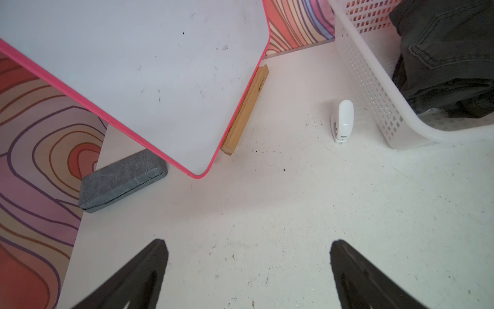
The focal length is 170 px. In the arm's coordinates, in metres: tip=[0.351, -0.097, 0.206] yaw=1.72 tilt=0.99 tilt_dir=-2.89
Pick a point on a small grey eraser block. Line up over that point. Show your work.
Small grey eraser block: at (132, 173)
Spot straight below the gripper: (267, 253)
Gap right in the image ≈ -0.247 m
Gap up in the image ≈ 0.127 m
Image right, in the arm's axes = (cos(yaw), sin(yaw)) = (cos(1.72), sin(1.72)) = (-0.149, 0.989)
Image up, in the arm's axes = (-sin(yaw), cos(yaw)) = (-0.989, -0.149)
Move = gap right · image right + gap up · image up = -0.247 · (-0.149, 0.989) + 0.127 · (-0.989, -0.149) = (-0.089, -0.263) m
New position = tip + move = (0.351, -0.097) + (-0.089, -0.263) = (0.262, -0.360) m
Distance to move = √((-0.089)² + (-0.263)²) = 0.278 m
Lined up already (within 0.02 m)? 0.278 ≥ 0.02, so no
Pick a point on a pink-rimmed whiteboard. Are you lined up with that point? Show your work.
Pink-rimmed whiteboard: at (158, 63)
Spot straight below the gripper: (267, 253)
Gap right in the image ≈ -0.097 m
Gap up in the image ≈ 0.169 m
Image right, in the arm's axes = (cos(yaw), sin(yaw)) = (cos(1.72), sin(1.72)) = (-0.149, 0.989)
Image up, in the arm's axes = (-sin(yaw), cos(yaw)) = (-0.989, -0.149)
Move = gap right · image right + gap up · image up = -0.097 · (-0.149, 0.989) + 0.169 · (-0.989, -0.149) = (-0.153, -0.121) m
New position = tip + move = (0.351, -0.097) + (-0.153, -0.121) = (0.198, -0.218) m
Distance to move = √((-0.153)² + (-0.121)²) = 0.195 m
Lined up (within 0.02 m)? 0.195 ≥ 0.02, so no
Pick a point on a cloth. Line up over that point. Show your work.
Cloth: at (443, 76)
Spot straight below the gripper: (267, 253)
Gap right in the image ≈ 0.270 m
Gap up in the image ≈ 0.205 m
Image right, in the arm's axes = (cos(yaw), sin(yaw)) = (cos(1.72), sin(1.72)) = (-0.149, 0.989)
Image up, in the arm's axes = (-sin(yaw), cos(yaw)) = (-0.989, -0.149)
Move = gap right · image right + gap up · image up = 0.270 · (-0.149, 0.989) + 0.205 · (-0.989, -0.149) = (-0.243, 0.236) m
New position = tip + move = (0.351, -0.097) + (-0.243, 0.236) = (0.108, 0.139) m
Distance to move = √((-0.243)² + 0.236²) = 0.339 m
Lined up already (within 0.02 m)? 0.339 ≥ 0.02, so no
